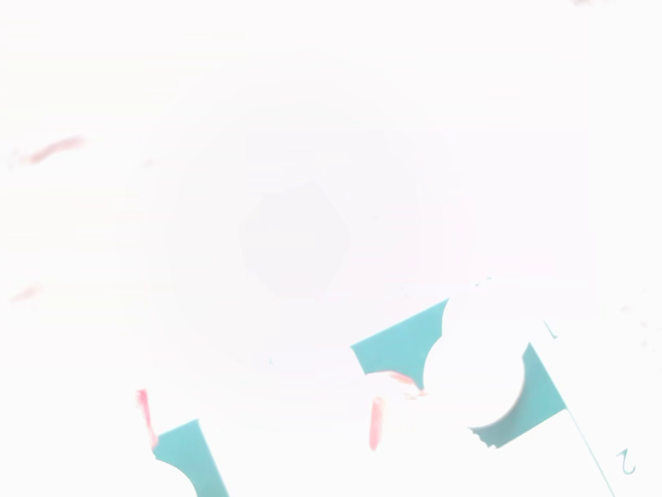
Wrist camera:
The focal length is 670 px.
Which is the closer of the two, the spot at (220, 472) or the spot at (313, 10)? The spot at (220, 472) is closer.
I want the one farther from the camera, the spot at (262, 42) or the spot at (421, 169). The spot at (262, 42), it's more distant.
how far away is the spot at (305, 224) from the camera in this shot Roughly 6.6 inches.
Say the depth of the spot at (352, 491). The depth is 5.2 inches.
